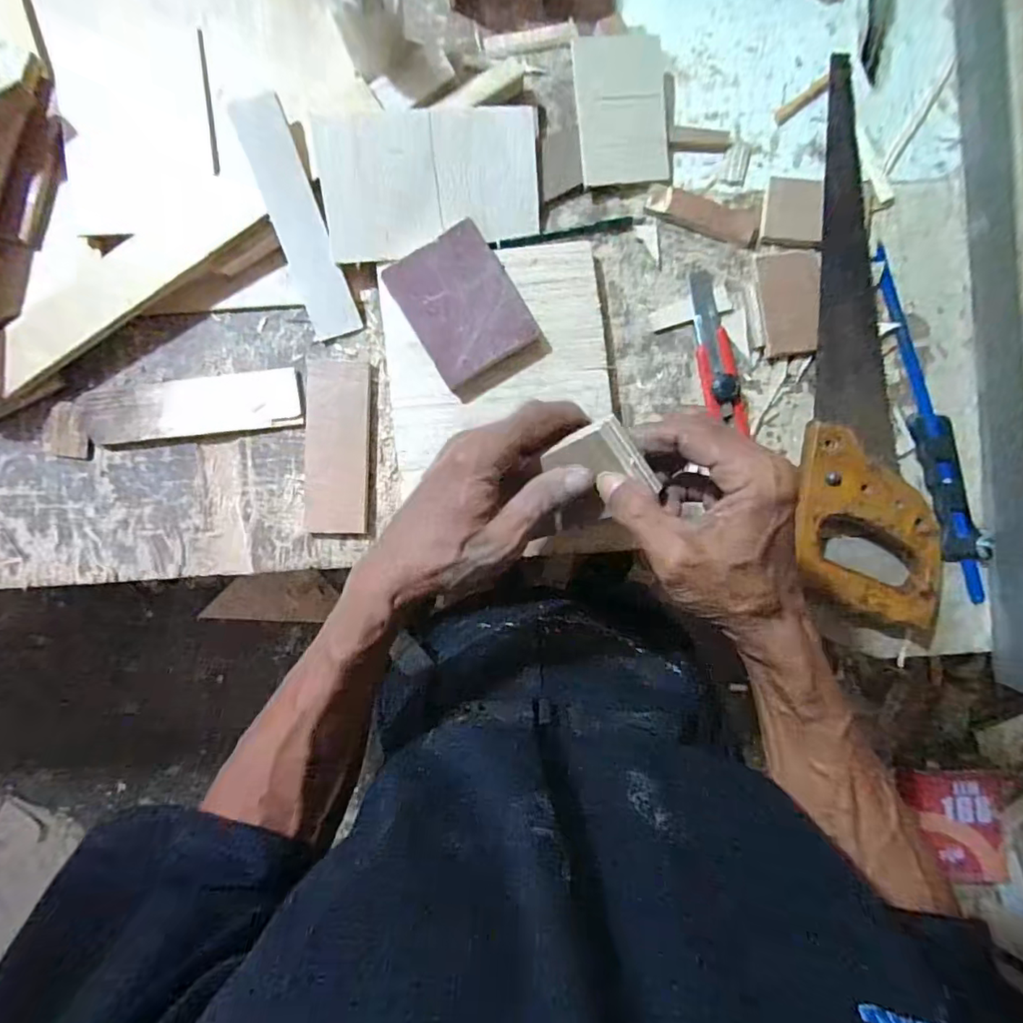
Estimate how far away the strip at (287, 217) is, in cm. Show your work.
Endpoints: (249, 96), (340, 337)
Physical size: about 19.5 cm
Size in pixels = sqrt((340 - 249)^2 + (337 - 96)^2) = 258 px
Focal length: about 530 px
Distance from the camera = focal length * physical size / size in pixels = 530 * 19.5 / 258 = 40.1 cm
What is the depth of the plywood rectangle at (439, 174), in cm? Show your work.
Endpoints: (320, 190), (538, 172)
Physical size: about 16.7 cm
Size in pixels = sqrt((538 - 320)^2 + (190 - 172)^2) = 219 px
Distance from the camera = focal length * physical size / size in pixels = 530 * 16.7 / 219 = 40.4 cm
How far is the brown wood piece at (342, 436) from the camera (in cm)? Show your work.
Endpoints: (338, 359), (336, 536)
Physical size: about 14.1 cm
Size in pixels = sqrt((338 - 336)^2 + (536 - 359)^2) = 177 px
Distance from the camera = focal length * physical size / size in pixels = 530 * 14.1 / 177 = 42.2 cm
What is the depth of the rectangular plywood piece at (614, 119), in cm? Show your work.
Endpoints: (615, 34), (628, 185)
Physical size: about 11.8 cm
Size in pixels = sqrt((628 - 615)^2 + (185 - 34)^2) = 152 px
Distance from the camera = focal length * physical size / size in pixels = 530 * 11.8 / 152 = 41.1 cm
